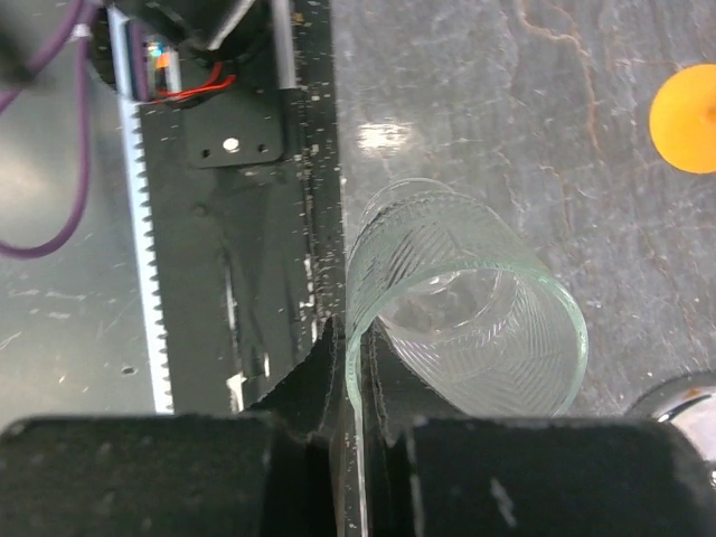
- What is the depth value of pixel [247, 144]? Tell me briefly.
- Estimated at 13.4 inches.
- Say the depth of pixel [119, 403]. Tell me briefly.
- Estimated at 14.4 inches.
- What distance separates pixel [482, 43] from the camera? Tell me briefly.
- It's 13.3 inches away.
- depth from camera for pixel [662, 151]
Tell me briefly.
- Roughly 13.3 inches from the viewpoint.
